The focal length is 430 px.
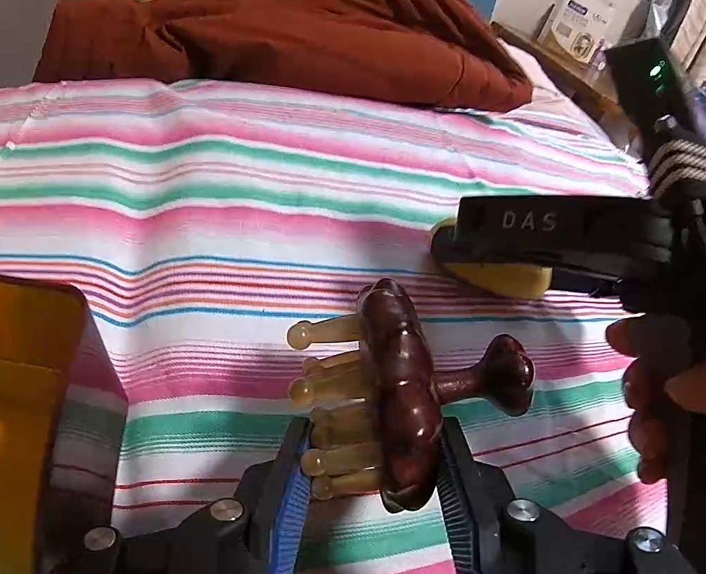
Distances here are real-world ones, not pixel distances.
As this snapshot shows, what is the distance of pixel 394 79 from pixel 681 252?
12.52 inches

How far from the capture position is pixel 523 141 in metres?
0.421

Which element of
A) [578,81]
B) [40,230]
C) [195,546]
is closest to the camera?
[195,546]

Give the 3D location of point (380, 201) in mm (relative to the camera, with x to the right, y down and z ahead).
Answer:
(17, -54, 264)

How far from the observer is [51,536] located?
0.065 metres

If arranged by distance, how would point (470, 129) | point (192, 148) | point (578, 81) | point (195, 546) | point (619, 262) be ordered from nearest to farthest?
1. point (195, 546)
2. point (619, 262)
3. point (192, 148)
4. point (470, 129)
5. point (578, 81)

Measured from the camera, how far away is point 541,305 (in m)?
0.244

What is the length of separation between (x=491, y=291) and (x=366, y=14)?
0.418m

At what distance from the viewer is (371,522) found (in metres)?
0.130

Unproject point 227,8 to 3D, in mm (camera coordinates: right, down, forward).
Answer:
(-125, -274, 343)

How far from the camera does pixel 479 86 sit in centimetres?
37.0

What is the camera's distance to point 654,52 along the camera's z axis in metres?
0.114

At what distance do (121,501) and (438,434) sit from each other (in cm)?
10.9

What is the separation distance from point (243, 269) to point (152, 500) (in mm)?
109

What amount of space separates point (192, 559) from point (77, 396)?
5.6cm

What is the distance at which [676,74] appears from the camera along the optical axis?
4.14 inches

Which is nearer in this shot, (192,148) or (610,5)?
(192,148)

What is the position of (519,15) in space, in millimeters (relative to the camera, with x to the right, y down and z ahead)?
(516, -879, 1100)

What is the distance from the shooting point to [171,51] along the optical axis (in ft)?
1.050

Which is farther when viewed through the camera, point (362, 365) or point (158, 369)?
point (158, 369)

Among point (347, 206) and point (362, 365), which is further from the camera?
point (347, 206)

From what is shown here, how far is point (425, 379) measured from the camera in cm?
10.4
